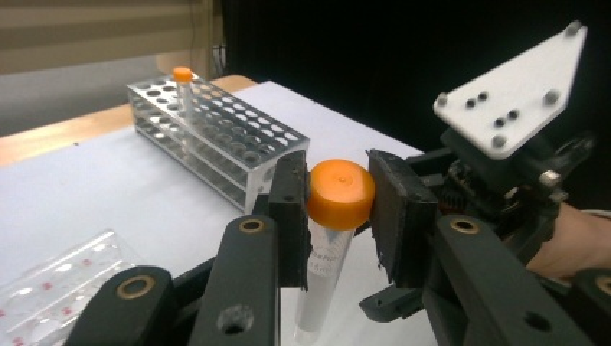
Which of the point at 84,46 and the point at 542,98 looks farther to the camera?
the point at 84,46

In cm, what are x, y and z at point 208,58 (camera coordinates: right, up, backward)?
(-56.7, 66.9, -181.9)

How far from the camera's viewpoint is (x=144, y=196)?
0.367 m

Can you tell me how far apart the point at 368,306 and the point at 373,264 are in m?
0.178

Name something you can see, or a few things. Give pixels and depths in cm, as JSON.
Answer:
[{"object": "orange-capped tube", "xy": [326, 253], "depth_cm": 11.4}]

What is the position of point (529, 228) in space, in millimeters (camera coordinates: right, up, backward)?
(122, -30, -168)

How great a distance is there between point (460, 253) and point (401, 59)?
112.9cm

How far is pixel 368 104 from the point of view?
1.225 meters

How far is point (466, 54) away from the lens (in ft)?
3.059

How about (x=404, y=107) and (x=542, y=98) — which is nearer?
(x=542, y=98)

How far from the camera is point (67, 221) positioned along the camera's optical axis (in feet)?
1.057

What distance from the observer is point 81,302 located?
19.7 cm

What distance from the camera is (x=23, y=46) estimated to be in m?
1.217

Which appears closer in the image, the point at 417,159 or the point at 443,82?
the point at 417,159

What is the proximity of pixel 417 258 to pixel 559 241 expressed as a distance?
18.1cm

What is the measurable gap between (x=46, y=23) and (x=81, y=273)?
1.501 metres

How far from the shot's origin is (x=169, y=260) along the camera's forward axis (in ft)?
1.008

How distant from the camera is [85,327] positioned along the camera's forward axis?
0.048m
